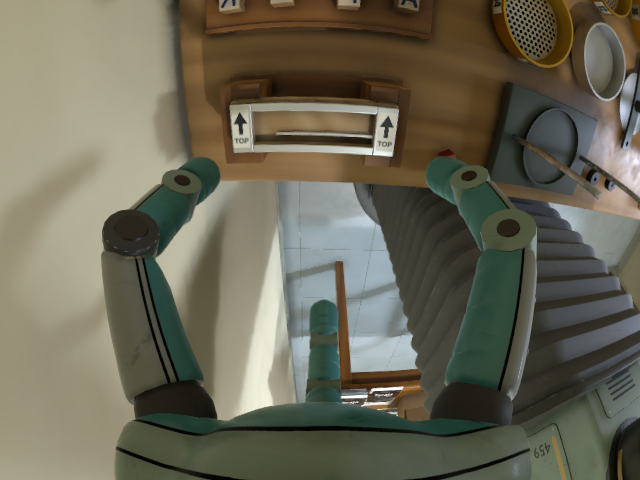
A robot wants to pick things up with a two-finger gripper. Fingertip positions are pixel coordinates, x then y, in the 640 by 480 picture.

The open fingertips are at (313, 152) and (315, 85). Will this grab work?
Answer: Yes

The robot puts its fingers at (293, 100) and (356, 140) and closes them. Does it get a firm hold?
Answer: No

